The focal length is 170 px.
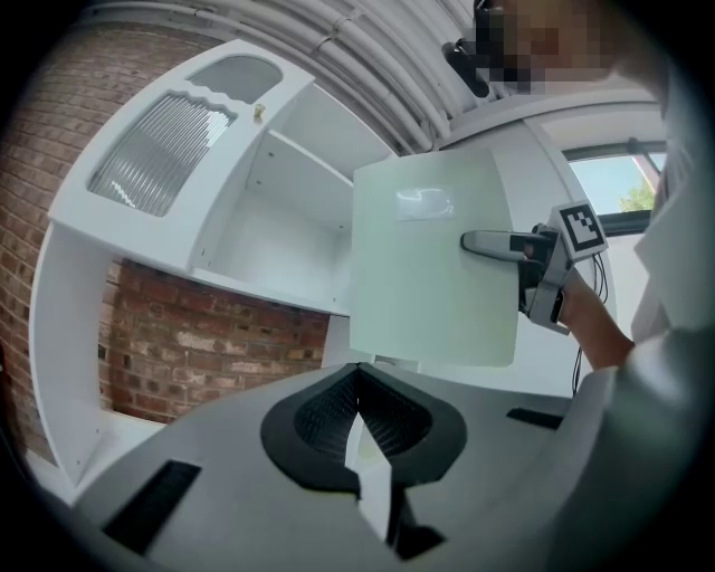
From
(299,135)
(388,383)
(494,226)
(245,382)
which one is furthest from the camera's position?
(299,135)

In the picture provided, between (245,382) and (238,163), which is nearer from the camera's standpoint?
(238,163)

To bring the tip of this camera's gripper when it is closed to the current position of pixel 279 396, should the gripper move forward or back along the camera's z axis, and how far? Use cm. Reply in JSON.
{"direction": "back", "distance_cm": 5.0}

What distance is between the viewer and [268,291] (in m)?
0.27

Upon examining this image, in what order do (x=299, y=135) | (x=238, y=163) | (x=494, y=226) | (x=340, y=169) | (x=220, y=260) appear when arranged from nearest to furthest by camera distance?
(x=494, y=226)
(x=238, y=163)
(x=220, y=260)
(x=299, y=135)
(x=340, y=169)

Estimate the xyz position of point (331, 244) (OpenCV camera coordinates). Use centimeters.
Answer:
(-9.7, -15.6, 64.8)

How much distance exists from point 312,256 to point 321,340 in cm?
34.4

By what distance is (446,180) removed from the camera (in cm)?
20.0

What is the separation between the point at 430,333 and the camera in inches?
8.19

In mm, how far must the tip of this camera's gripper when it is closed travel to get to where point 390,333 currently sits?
130

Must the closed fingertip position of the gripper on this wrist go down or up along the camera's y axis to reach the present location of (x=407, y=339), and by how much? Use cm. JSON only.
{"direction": "down", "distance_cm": 2.3}

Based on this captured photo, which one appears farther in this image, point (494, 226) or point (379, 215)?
point (379, 215)

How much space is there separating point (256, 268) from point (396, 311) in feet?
1.43

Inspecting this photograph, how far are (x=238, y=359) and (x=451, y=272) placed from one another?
62.9 centimetres

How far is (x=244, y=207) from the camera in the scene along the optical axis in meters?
0.44

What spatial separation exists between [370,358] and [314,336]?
12.36 inches

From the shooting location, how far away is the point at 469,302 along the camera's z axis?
188 mm

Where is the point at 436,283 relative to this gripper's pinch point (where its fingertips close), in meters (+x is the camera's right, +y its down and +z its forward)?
(0.097, -0.054, 0.099)

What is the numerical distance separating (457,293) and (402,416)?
17.9 cm

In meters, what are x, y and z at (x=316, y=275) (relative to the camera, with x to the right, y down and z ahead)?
(-0.143, -0.031, 0.603)

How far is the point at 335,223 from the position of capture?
1.963ft

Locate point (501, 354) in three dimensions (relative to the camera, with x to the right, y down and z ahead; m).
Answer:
(0.184, 0.090, 0.166)

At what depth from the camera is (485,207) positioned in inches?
7.05

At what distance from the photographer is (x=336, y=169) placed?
2.231ft

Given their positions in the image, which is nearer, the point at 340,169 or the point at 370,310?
the point at 370,310

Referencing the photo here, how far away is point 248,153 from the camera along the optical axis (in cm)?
24.4

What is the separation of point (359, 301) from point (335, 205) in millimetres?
364
